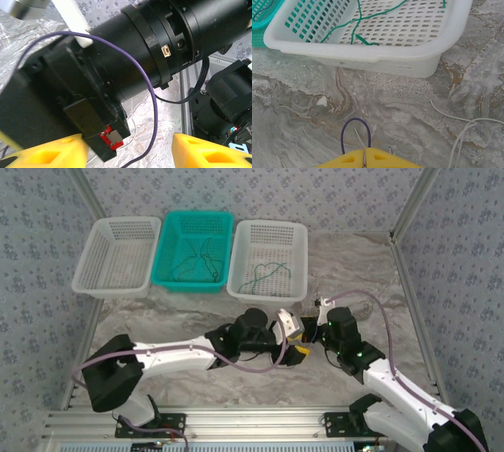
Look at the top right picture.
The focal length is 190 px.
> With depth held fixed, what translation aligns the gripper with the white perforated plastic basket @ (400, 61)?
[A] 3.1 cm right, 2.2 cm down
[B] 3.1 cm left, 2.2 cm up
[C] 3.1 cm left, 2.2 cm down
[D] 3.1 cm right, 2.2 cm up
D
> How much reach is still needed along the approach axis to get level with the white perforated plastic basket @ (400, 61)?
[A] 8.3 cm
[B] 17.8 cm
A
